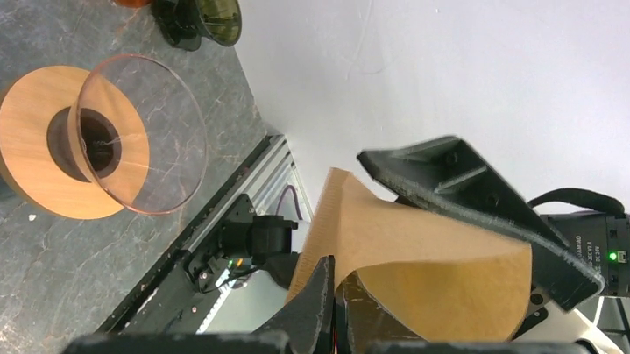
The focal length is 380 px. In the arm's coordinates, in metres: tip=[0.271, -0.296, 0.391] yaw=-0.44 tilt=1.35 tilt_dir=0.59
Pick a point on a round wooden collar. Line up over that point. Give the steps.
Round wooden collar: at (39, 158)
Spot straight below the gripper: (334, 258)
Gap right in the image ≈ 0.021 m, after correcting for the viewing angle (in raw pixels, the point is left of the landing spot)
Gap up in the image ≈ 0.071 m
Image right, in the arm's axes = (cos(yaw), sin(yaw)) = (cos(-0.44), sin(-0.44)) = (0.905, -0.426)
Image up, in the arm's axes = (-sin(yaw), cos(yaw)) = (0.426, 0.905)
Move = gap right × image right + gap up × image up = 0.021 × (0.905, -0.426) + 0.071 × (0.426, 0.905) = (0.049, 0.055) m
New position = tip + move = (0.271, -0.296) + (0.049, 0.055) = (0.320, -0.241) m
Distance to move = √(0.049² + 0.055²) = 0.074 m
Lined up before the move (within 0.02 m)? 0.074 ≥ 0.02, so no
